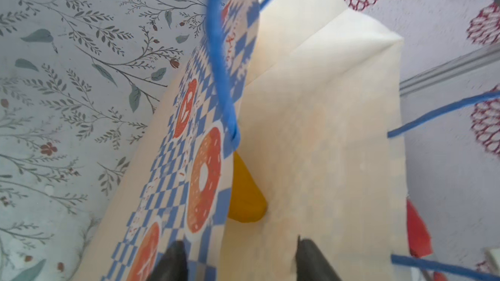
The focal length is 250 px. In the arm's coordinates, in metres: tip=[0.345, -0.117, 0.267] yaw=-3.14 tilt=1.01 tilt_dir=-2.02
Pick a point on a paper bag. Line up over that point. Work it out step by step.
Paper bag: pixel (314, 77)
Spot straight below the gripper: (110, 236)
Error right in the picture: about 0.144 m
Error up in the picture: about 0.150 m
Picture right, in the arm's axes = (cos(yaw), sin(yaw)) = (cos(-3.14), sin(-3.14)) = (-1.000, -0.002)
Picture up, in the arm's axes = (-sin(yaw), cos(yaw)) = (0.002, -1.000)
Move = error right * picture right + error up * picture up = 0.144 * (-1.000, -0.002) + 0.150 * (0.002, -1.000) = (-0.144, -0.150) m
Goal = tip + move = (0.345, -0.117) + (-0.144, -0.150) = (0.201, -0.267) m
Distance to move = sqrt((-0.144)^2 + (-0.150)^2) = 0.208 m
Already lined up (within 0.02 m)? 0.208 >= 0.02, so no
